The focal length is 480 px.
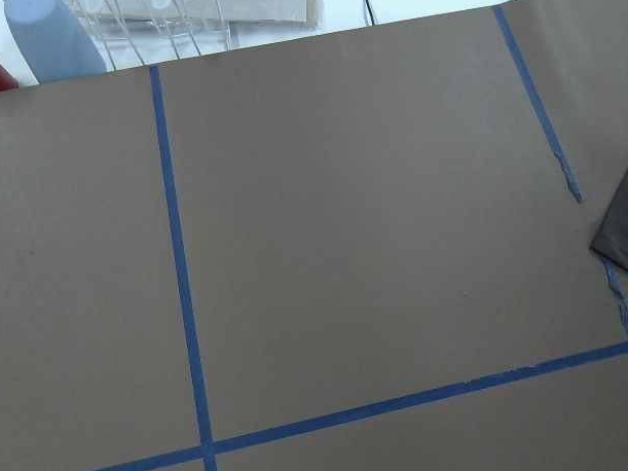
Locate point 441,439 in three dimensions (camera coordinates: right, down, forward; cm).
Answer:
(11.1, 17.8, 41.7)

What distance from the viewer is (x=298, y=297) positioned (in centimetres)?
45.3

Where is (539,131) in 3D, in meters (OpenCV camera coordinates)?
(0.241, -0.112, 0.511)

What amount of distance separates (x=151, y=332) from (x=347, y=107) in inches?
11.94

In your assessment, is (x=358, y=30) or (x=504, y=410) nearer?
(x=504, y=410)

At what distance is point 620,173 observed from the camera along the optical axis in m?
0.498

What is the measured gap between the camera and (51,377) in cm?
42.7

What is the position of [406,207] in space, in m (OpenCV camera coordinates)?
(0.093, -0.029, 0.482)

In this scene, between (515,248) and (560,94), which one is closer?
(515,248)

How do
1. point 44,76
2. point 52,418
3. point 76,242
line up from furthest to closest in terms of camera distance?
point 44,76, point 76,242, point 52,418

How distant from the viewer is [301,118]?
511 millimetres

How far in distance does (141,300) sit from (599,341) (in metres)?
0.431

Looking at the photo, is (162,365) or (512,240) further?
(512,240)

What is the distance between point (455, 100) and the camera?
0.521 m

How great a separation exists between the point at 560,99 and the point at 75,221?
0.527m

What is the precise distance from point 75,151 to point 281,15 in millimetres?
298

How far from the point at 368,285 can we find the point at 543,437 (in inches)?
7.94

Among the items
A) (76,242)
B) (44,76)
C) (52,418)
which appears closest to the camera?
(52,418)

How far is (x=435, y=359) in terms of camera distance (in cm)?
43.7

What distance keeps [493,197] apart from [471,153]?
5.3 centimetres

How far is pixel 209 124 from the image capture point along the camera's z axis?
1.663 feet

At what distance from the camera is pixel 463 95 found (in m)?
0.523

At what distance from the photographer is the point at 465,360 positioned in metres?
0.437
